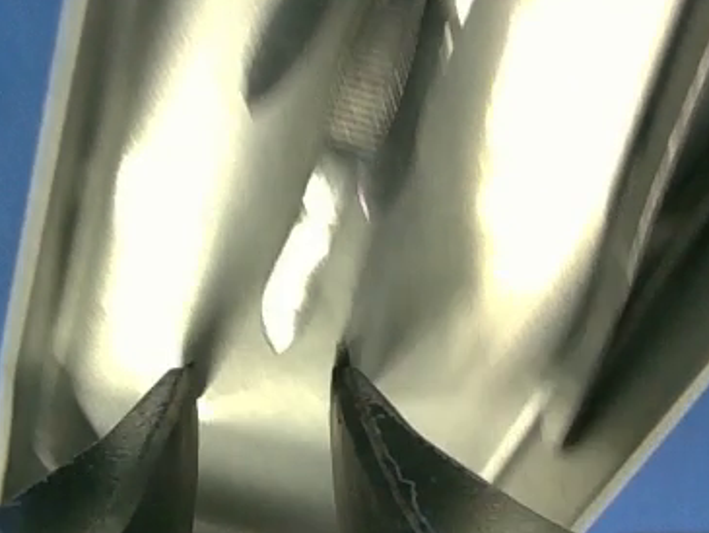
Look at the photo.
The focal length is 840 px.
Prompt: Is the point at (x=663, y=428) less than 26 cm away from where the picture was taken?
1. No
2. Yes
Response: 2

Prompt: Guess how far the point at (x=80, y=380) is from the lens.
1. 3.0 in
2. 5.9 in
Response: 2

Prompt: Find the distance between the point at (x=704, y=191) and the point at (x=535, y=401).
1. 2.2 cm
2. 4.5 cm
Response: 2

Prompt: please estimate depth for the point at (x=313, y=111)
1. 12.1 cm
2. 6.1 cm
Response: 1

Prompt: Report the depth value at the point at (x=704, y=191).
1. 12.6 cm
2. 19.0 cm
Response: 1

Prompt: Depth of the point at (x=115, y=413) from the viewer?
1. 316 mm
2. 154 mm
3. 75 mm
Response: 2

